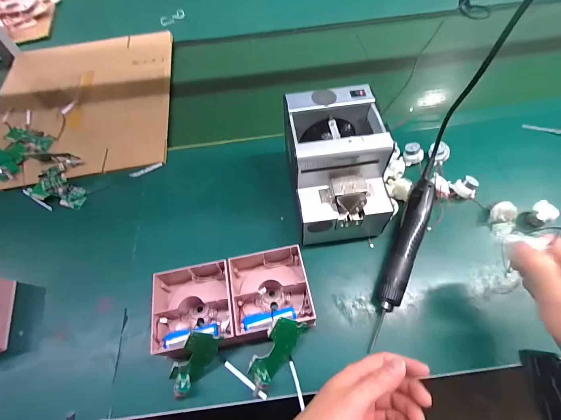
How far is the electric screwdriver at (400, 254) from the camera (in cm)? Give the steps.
Edges: (429, 179), (368, 353)
Actual size parallel to the image plane ≈ 26.4 cm
Size in pixels = √((429 − 368)² + (353 − 179)²) = 184 px
Focal length ≈ 280 px
Depth = focal length × actual size / size in pixels = 280 × 26.4 / 184 = 40.2 cm
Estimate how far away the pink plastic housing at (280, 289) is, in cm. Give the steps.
Edges: (248, 254), (266, 336)
Actual size parallel to the image plane ≈ 11.5 cm
Size in pixels = √((266 − 248)² + (336 − 254)²) = 84 px
Depth = focal length × actual size / size in pixels = 280 × 11.5 / 84 = 38.3 cm
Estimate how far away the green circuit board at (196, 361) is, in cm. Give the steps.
Edges: (209, 333), (175, 398)
Actual size parallel to the image plane ≈ 8.7 cm
Size in pixels = √((209 − 175)² + (398 − 333)²) = 73 px
Depth = focal length × actual size / size in pixels = 280 × 8.7 / 73 = 33.4 cm
